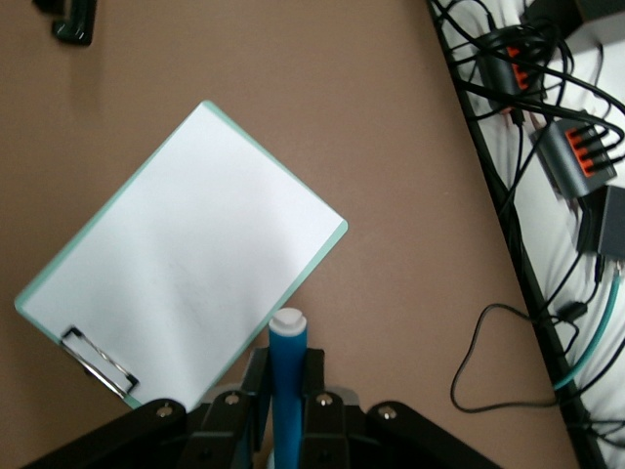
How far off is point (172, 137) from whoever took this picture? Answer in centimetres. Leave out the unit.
42.7
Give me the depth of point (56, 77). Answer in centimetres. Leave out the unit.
42.1
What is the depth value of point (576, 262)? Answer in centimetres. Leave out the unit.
45.3
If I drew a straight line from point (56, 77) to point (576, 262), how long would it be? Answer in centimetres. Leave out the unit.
64.4
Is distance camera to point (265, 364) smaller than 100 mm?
No.
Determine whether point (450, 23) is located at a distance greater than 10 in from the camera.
Yes.
